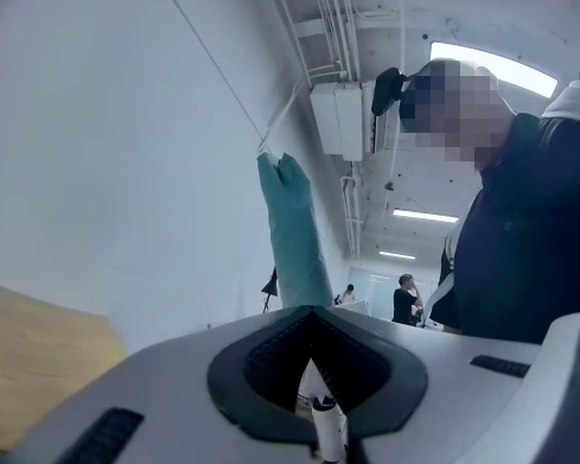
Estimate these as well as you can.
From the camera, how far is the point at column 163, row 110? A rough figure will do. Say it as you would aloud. Sixty-four centimetres.
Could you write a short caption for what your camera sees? A person in a cap and dark clothing stands in a white room near a tall teal object, seen from behind a gripper.
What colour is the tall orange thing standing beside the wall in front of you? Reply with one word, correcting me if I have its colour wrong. Teal
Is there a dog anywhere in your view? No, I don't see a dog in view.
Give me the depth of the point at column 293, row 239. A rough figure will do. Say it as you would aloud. Twenty-two centimetres.
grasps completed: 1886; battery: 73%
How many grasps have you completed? I have completed 1886 grasps.
